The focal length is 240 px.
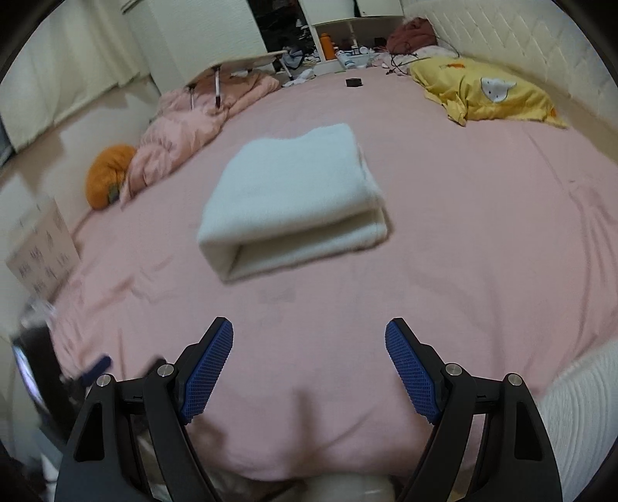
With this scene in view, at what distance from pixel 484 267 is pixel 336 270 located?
15.7cm

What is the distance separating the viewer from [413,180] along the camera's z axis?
306mm

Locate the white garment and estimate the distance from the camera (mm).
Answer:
(294, 197), 241 mm

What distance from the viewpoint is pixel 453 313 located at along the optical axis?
0.175 m

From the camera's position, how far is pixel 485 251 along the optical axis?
0.654 feet

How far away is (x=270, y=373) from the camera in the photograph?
188mm

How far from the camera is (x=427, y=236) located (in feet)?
0.778

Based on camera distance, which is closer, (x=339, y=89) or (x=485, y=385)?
(x=485, y=385)

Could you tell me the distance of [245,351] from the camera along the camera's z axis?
21.0 centimetres

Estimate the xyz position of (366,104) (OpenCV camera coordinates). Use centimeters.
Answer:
(17.2, -45.7, 57.8)

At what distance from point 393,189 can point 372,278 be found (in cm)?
15.1

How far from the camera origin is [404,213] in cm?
27.1

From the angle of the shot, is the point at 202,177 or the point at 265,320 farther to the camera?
the point at 202,177

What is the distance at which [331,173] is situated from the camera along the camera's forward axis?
248mm

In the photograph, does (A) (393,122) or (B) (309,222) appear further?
(A) (393,122)

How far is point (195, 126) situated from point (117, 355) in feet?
2.610

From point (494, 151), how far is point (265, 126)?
0.639 metres

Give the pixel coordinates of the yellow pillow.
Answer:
(487, 93)

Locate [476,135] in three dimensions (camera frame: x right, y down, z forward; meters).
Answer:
(0.346, -0.254, 0.346)
